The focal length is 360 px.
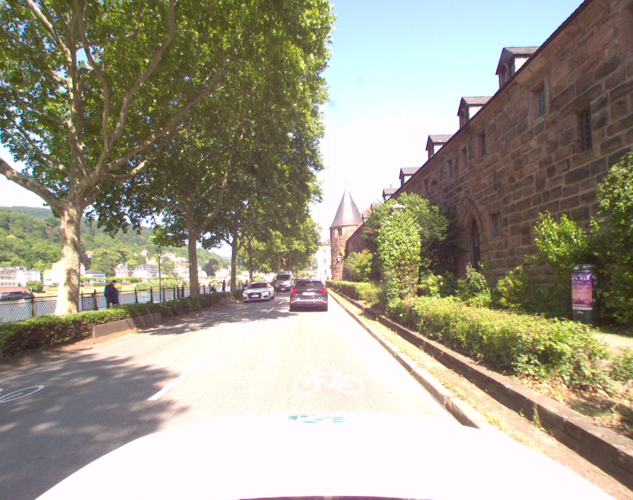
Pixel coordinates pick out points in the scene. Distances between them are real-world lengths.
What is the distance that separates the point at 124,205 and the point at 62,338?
19.1m

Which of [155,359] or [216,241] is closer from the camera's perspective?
[155,359]

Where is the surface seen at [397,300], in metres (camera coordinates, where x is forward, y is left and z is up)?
(10.08, -2.25, -1.42)

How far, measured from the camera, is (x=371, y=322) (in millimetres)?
10723

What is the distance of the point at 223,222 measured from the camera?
3903cm

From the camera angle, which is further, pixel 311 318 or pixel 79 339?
pixel 311 318

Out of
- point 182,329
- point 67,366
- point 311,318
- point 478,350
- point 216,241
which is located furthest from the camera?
point 216,241

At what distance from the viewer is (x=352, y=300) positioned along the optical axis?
1870cm

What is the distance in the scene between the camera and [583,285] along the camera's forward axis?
333 inches

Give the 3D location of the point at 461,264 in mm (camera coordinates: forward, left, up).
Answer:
(20648, -8193, -876)

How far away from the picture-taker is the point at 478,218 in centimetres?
1826

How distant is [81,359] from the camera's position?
7465 mm

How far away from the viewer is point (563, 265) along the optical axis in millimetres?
8877

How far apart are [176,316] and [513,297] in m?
13.6

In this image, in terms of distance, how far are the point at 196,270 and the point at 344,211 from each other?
172 ft

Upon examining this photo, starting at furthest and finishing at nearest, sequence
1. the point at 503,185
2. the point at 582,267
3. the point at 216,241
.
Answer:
the point at 216,241
the point at 503,185
the point at 582,267

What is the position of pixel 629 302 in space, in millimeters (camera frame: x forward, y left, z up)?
(7244, -6207, -1048)

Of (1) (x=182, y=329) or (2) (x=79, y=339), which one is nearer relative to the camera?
(2) (x=79, y=339)

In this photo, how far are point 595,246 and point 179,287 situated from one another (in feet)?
104

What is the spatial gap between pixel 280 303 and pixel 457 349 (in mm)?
16886

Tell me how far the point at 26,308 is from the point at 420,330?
15.7 meters

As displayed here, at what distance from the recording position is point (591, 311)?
831 cm

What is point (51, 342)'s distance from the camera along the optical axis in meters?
8.49
